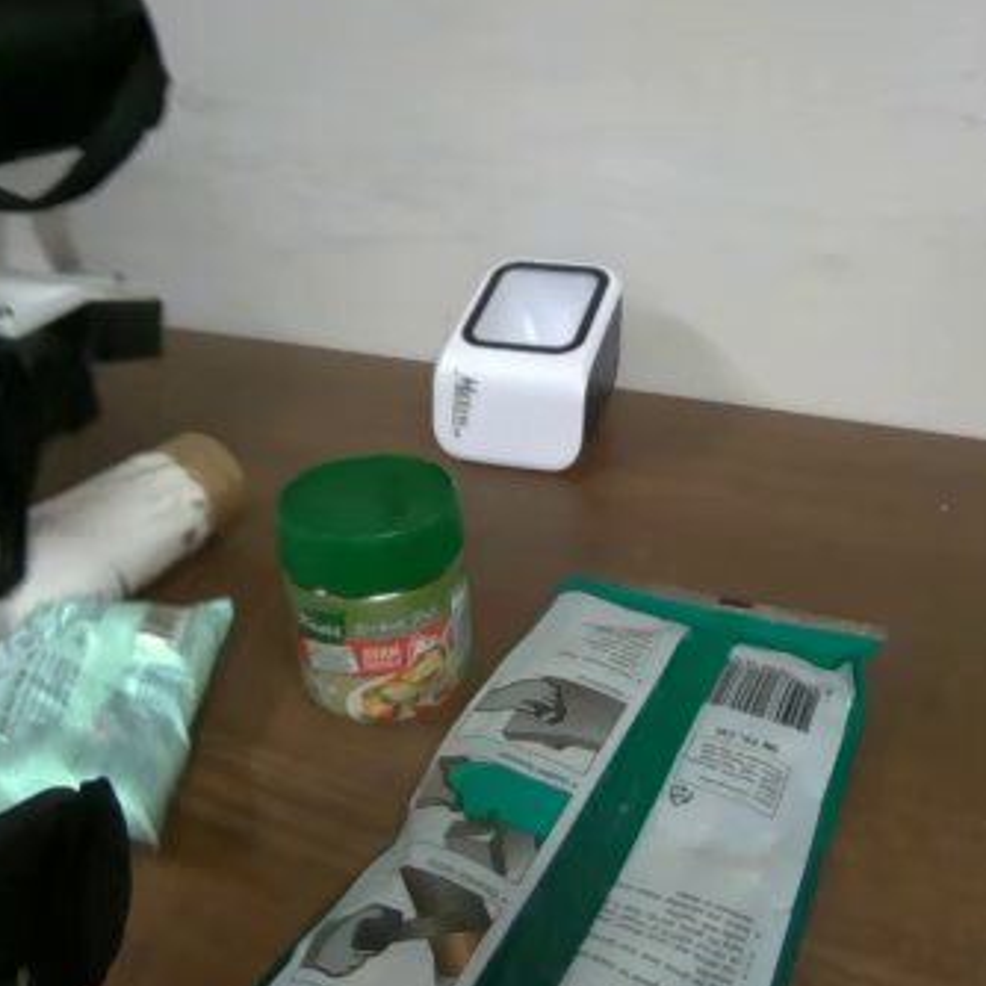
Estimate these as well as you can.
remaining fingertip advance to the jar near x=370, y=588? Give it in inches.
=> About 8.5 in along the axis.
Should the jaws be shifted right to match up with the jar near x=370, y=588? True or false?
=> False
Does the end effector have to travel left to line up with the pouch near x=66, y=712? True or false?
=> True
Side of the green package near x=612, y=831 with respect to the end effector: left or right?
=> The green package near x=612, y=831? right.
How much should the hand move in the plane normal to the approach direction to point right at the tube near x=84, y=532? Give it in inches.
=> The in-plane displacement from the gripper axis to the tube near x=84, y=532 amounts to 7.9 in left and 4.0 in down.
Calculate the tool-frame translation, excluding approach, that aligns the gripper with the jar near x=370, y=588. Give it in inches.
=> To line the gripper up with the jar near x=370, y=588 in its own frame, it should move 2.8 in left and 3.7 in down.
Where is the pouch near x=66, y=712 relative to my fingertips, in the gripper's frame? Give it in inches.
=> In gripper coordinates, the offset from the fingertips to the pouch near x=66, y=712 is 6.8 in left, 5.0 in down and 7.4 in forward.
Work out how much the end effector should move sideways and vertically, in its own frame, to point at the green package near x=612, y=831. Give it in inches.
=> Move the gripper 0.4 in right and 5.8 in down.
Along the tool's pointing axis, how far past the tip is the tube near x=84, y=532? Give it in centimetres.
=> The tube near x=84, y=532: 27.2 cm.
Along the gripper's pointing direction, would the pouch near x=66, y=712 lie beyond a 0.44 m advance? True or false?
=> False
